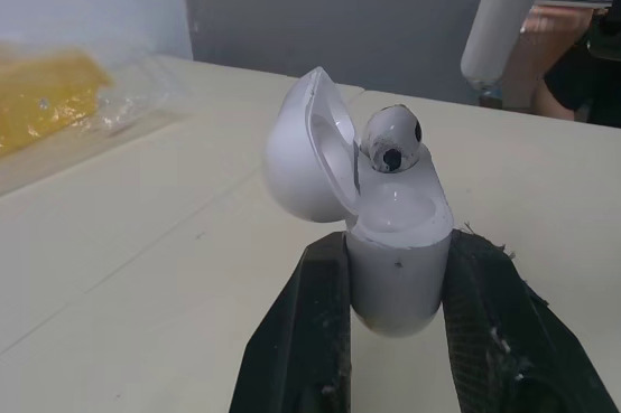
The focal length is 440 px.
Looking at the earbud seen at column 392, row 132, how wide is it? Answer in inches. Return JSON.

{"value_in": 0.5}

